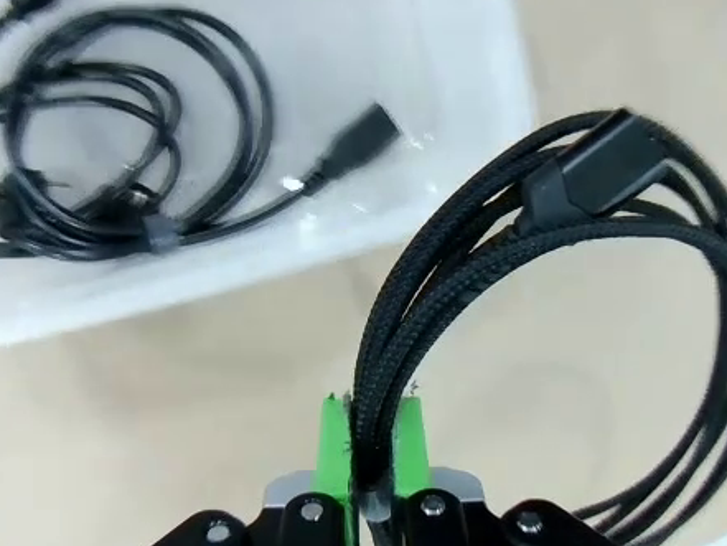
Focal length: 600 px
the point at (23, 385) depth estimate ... 35.9 cm
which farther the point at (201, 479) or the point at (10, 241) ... the point at (201, 479)
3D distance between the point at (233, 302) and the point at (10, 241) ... 13.9 cm
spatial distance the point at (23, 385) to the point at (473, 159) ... 33.1 cm
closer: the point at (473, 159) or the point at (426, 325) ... the point at (426, 325)
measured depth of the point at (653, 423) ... 39.3 cm
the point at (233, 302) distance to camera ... 35.6 cm
